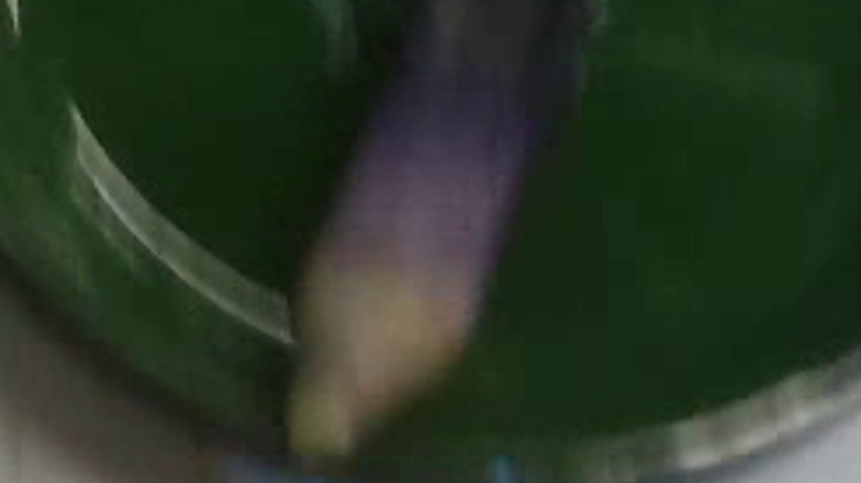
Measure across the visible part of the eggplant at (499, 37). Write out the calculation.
Physical span ≈ 3.1 cm
Endpoints: (414, 11), (578, 62)
Apparent span = sqrt((578 - 414)^2 + (62 - 11)^2) = 172 px
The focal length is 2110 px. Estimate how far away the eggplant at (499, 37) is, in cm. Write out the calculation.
Depth = focal length * physical span / apparent span = 2110 * 3.1 / 172 = 38.0 cm
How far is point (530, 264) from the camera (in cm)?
38.6
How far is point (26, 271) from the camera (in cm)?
35.0
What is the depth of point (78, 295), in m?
0.354
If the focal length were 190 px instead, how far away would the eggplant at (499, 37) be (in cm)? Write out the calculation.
Depth = focal length * physical span / apparent span = 190 * 3.1 / 172 = 3.4 cm
